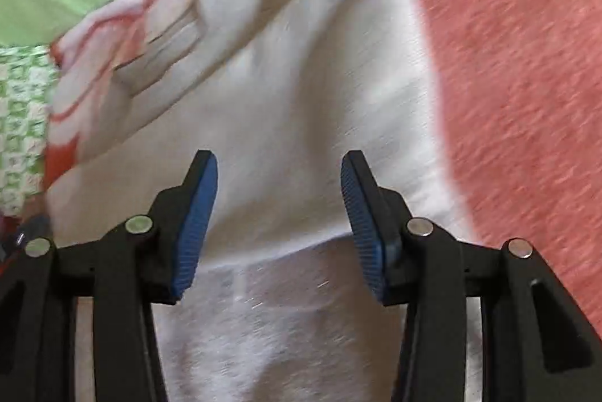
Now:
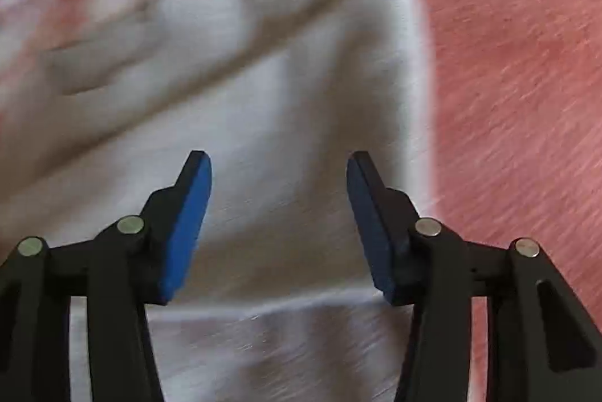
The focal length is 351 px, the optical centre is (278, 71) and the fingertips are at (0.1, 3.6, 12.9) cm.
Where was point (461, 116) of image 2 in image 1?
[479, 26]
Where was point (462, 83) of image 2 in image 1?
out of view
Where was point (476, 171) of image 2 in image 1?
[503, 74]
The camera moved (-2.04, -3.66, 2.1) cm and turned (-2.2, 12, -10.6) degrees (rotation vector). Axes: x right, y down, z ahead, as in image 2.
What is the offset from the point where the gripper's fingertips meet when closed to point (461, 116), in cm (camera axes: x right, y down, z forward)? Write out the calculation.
Same point in image 1: (479, 26)
Lens distortion: too large to triangulate
Depth ≈ 16.2 cm
Right of the camera ≈ 9.4 cm
Down from the camera ≈ 2.3 cm
From the fingertips = (right, down, depth) − fingertips = (9.4, 2.3, 16.2) − (0.1, 3.6, 12.9) = (9.3, -1.3, 3.3) cm
Between the fingers? no
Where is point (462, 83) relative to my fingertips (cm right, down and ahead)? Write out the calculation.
Same point in image 1: out of view, so can't triangulate
Depth ≈ 16.8 cm
Right of the camera ≈ 9.8 cm
Down from the camera ≈ 0.6 cm
From the fingertips = (right, down, depth) − fingertips = (9.8, 0.6, 16.8) − (0.1, 3.6, 12.9) = (9.7, -3.0, 3.9) cm
Between the fingers? no
